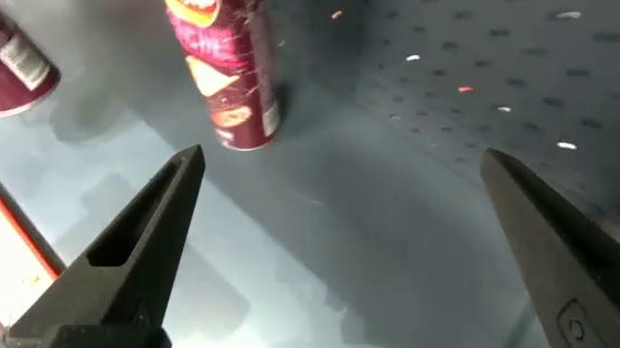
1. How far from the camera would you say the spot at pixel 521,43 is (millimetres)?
Roughly 222 millimetres
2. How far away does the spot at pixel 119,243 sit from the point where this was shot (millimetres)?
Roughly 84 millimetres
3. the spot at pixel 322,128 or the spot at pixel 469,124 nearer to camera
The spot at pixel 469,124
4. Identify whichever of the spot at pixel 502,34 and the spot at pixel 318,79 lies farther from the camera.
The spot at pixel 318,79
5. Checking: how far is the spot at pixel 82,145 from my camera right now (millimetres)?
Roughly 362 millimetres
